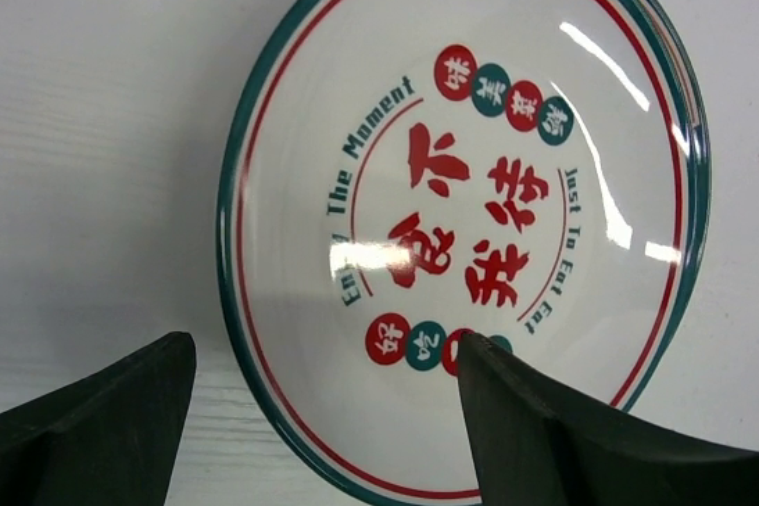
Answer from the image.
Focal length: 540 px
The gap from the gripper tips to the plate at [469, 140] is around 96 mm.
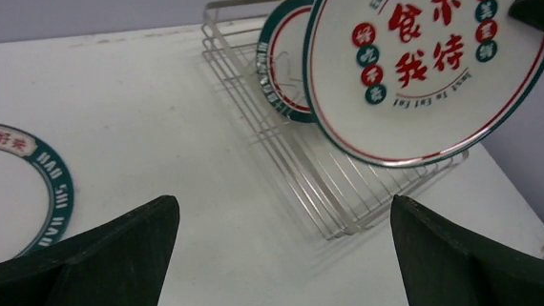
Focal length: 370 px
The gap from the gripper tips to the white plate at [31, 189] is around 393 mm.
